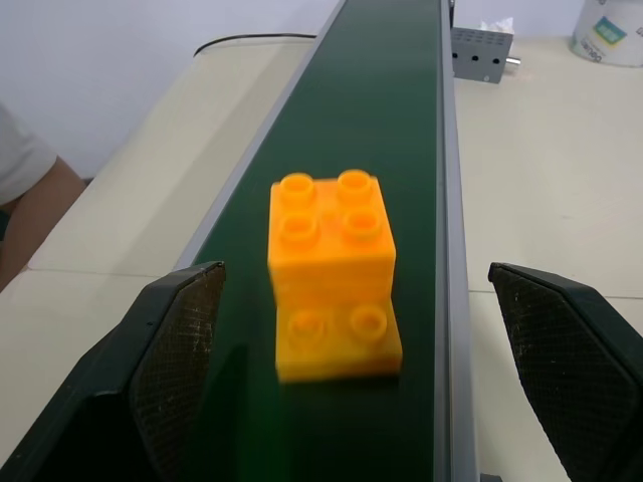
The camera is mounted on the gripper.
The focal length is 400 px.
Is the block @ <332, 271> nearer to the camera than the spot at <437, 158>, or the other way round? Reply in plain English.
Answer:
It's the block @ <332, 271>.
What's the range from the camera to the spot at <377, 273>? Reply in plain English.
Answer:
Roughly 3.6 inches from the viewpoint.
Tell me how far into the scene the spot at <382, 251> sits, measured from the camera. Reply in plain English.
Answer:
Estimated at 3.5 inches.
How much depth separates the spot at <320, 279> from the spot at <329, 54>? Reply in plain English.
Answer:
Around 5.8 inches, I think.
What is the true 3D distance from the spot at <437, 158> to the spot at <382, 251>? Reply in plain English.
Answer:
About 3.3 inches.
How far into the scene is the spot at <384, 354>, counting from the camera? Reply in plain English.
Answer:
Somewhere near 3.6 inches.
